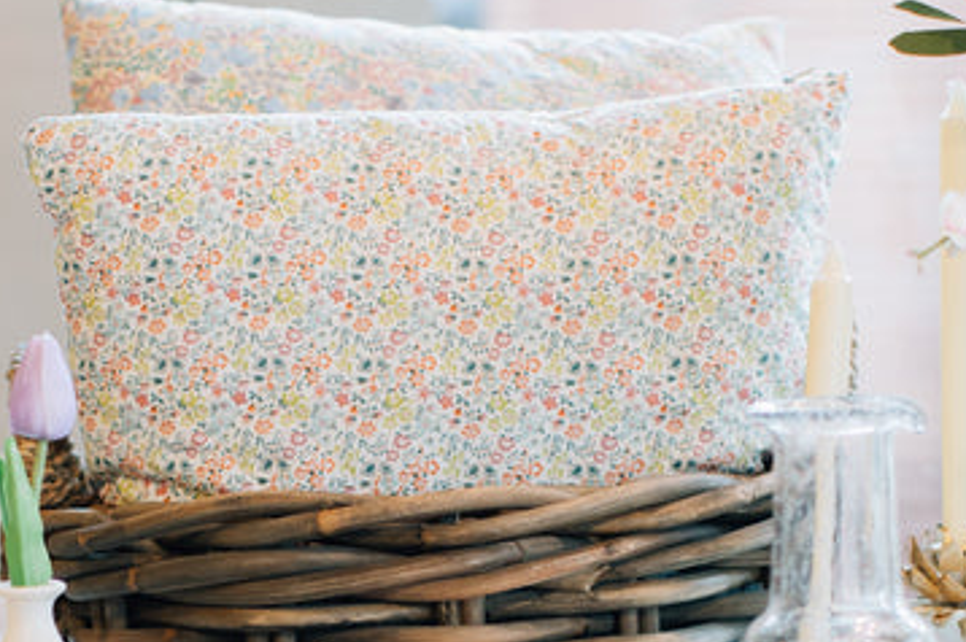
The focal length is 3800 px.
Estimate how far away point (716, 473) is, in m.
1.948
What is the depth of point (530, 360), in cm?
191.5
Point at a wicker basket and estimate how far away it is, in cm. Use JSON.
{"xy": [400, 616], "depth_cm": 190.9}
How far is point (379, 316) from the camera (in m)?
1.909
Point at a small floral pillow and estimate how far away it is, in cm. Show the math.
Pixel: (433, 287)
Edge pixels: (68, 311), (816, 260)
Size in pixels = √((816 − 68)² + (311 − 260)²) = 750 px
Physical size ≈ 37.7 cm
Distance from the camera = focal length × physical size ÷ size in pixels = 3800 × 37.7 ÷ 750 = 191.0 cm
